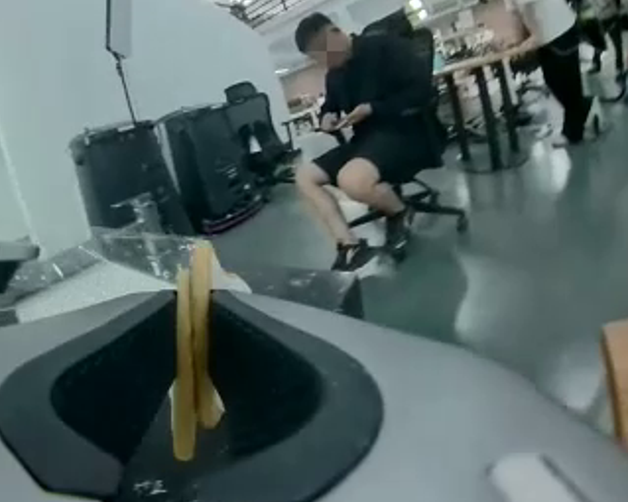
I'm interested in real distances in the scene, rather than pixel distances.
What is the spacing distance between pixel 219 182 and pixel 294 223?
2.188 ft

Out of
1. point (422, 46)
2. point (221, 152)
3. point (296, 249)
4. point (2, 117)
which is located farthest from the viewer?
point (221, 152)

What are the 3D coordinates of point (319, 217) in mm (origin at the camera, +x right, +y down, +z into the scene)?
(31, -159, 1506)

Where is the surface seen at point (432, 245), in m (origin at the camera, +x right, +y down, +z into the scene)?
(0.569, -0.010, 1.548)

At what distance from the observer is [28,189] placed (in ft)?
2.950

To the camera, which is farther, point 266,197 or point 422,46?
point 266,197

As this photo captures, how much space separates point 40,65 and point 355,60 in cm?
171.8

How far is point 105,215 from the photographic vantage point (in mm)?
1414

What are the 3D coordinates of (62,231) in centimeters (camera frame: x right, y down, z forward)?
(-114.3, -0.9, 107.8)

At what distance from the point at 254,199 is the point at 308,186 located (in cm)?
121.2

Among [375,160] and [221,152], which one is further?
[221,152]

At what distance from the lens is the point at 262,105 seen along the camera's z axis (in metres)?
2.414

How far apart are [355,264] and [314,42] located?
3.319 feet

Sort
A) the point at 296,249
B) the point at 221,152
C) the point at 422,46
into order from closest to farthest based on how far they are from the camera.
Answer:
the point at 422,46 → the point at 296,249 → the point at 221,152

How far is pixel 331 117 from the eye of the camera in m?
1.424

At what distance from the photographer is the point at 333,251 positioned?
1767mm

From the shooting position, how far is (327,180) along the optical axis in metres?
1.478

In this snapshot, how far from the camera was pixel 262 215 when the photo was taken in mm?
2542

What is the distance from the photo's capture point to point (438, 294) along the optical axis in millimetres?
1235

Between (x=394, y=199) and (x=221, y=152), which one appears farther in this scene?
(x=221, y=152)

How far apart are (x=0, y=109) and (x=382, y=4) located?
6462 millimetres

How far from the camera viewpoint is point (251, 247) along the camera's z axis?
6.603 feet

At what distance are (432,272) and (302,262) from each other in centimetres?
66.3
